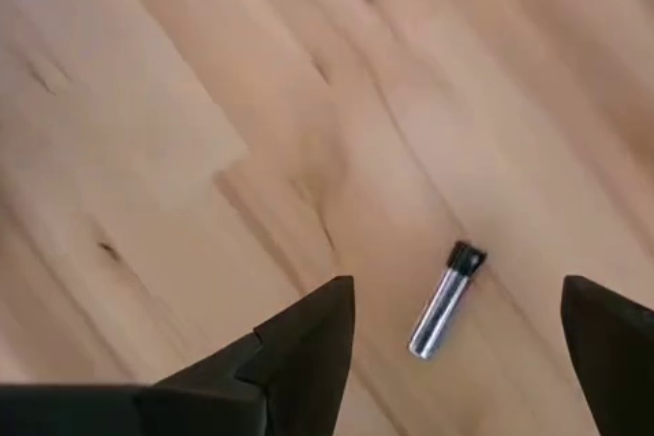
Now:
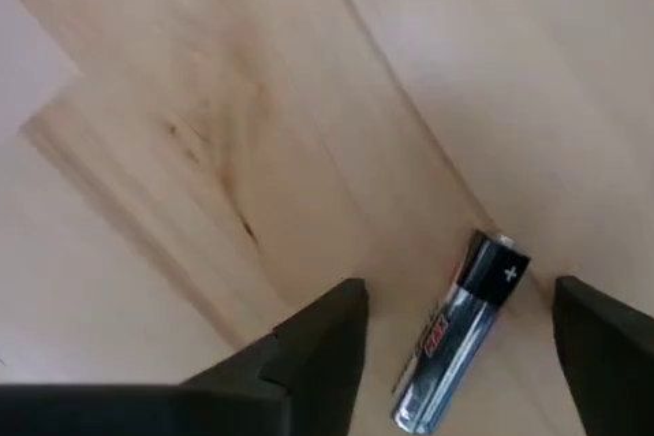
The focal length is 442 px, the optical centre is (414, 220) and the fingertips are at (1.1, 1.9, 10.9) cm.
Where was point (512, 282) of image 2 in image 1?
[476, 265]
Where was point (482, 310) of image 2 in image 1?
[460, 281]
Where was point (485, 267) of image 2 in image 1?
[461, 254]
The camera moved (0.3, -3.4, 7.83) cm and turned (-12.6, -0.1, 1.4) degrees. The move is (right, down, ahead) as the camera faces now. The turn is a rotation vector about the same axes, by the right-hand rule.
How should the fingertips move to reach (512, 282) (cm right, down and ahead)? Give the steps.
Same point in image 1: (476, 265)
Lens distortion: small
With the camera's turn undone = (476, 265) rotated by (12.6, 0.1, -1.4) degrees = (477, 166)
Parallax in y = 166 - 282 = -116 px
Pixels from centre = 166 - 220 = -54 px
Depth = (focal length * move down - pixels from centre * move ahead) / parallax = (442 * (-3.4) - (-54) * 7.83) / (-116) = (-1502.8 - (-422.82)) / (-116) = -1079.98 / (-116) = 9.3 cm
Right of the camera = (x - centre x) * depth / focal length = (512 - 414) * 9.3 / 442 = 2.1 cm
Down from the camera = (y - centre y) * depth / focal length = (282 - 220) * 9.3 / 442 = 1.3 cm
Offset = (right, down, depth) - fingertips = (2.1, 1.3, 9.3) - (1.1, 1.9, 10.9) = (1.0, -0.6, -1.6) cm
If I closed now, would that point be between the fingertips? maybe
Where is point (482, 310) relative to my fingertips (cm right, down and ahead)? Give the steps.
Same point in image 1: (460, 281)
Lens distortion: small
With the camera's turn undone = (460, 281) rotated by (12.6, 0.1, -1.4) degrees = (461, 182)
Parallax in y = 182 - 310 = -128 px
Pixels from centre = 182 - 220 = -38 px
Depth = (focal length * move down - pixels from centre * move ahead) / parallax = (442 * (-3.4) - (-38) * 7.83) / (-128) = (-1502.8 - (-297.54)) / (-128) = -1205.26 / (-128) = 9.4 cm
Right of the camera = (x - centre x) * depth / focal length = (482 - 414) * 9.4 / 442 = 1.4 cm
Down from the camera = (y - centre y) * depth / focal length = (310 - 220) * 9.4 / 442 = 1.9 cm
Offset = (right, down, depth) - fingertips = (1.4, 1.9, 9.4) - (1.1, 1.9, 10.9) = (0.3, 0.0, -1.5) cm
If I closed now, would that point be between the fingertips? yes
